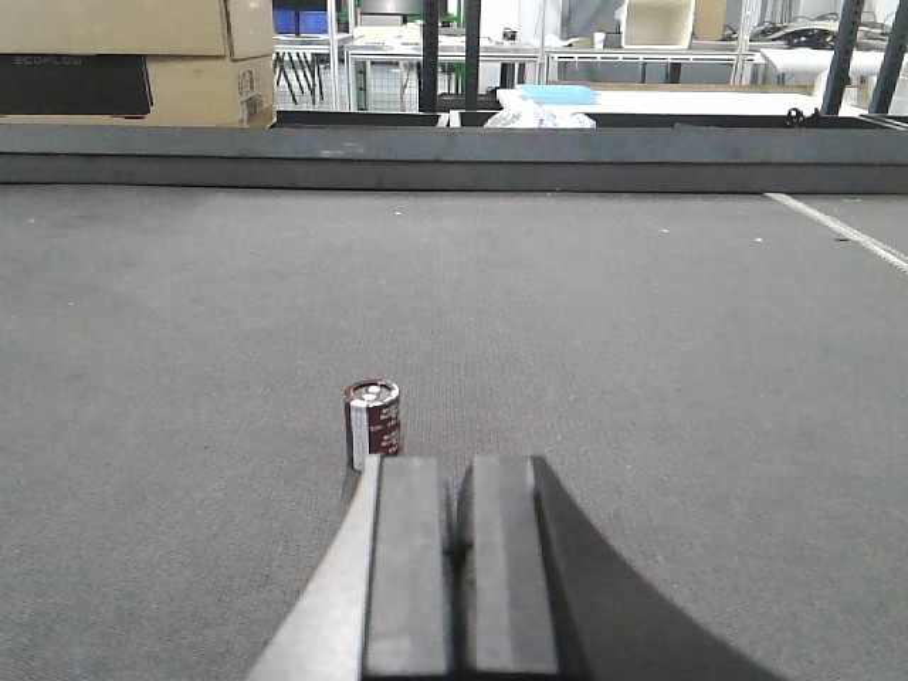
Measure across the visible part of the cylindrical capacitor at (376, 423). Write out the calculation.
Real size ~ 2.7 cm
Opposite edges: (346, 425), (398, 423)
Apparent size = sqrt((398 - 346)**2 + (425 - 423)**2) = 52 px
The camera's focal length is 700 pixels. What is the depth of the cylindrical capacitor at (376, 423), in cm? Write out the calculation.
Depth = focal length * real size / apparent size = 700 * 2.7 / 52 = 36.3 cm
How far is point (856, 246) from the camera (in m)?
0.711
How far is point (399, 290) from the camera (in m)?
0.618
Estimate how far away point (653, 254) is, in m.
0.698
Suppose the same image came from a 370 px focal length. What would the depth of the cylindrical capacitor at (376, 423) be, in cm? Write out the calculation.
Depth = focal length * real size / apparent size = 370 * 2.7 / 52 = 19.2 cm
